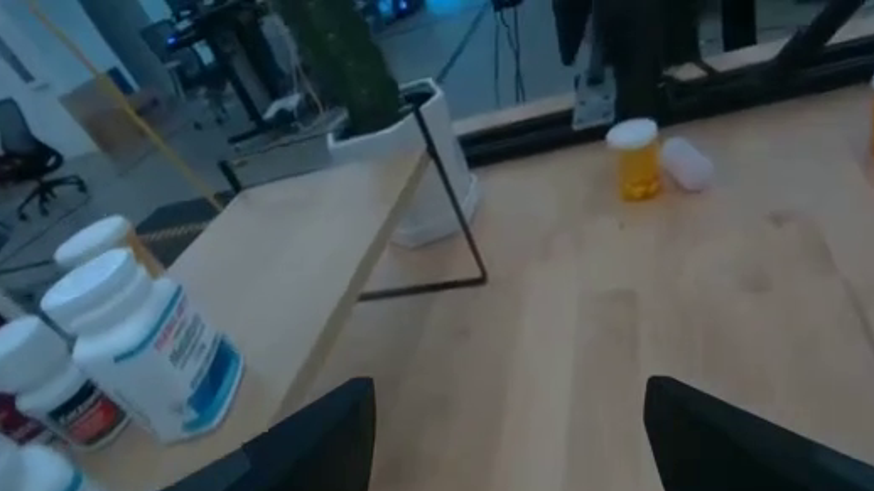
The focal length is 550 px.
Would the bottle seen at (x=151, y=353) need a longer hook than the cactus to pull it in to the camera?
No.
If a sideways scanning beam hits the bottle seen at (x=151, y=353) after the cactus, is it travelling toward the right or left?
Left.
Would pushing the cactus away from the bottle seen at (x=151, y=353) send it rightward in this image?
Yes.
